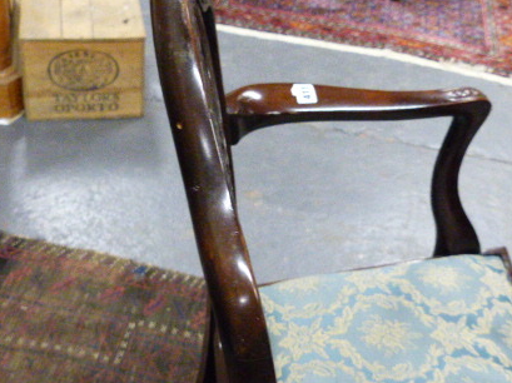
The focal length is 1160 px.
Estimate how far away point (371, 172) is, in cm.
298.0
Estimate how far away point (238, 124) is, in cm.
187.2
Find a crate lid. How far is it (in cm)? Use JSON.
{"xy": [79, 3], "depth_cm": 296.6}
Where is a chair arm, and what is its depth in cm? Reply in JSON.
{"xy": [343, 104], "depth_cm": 189.8}
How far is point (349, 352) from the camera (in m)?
1.843
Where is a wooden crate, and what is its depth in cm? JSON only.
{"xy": [80, 41], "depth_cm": 283.5}
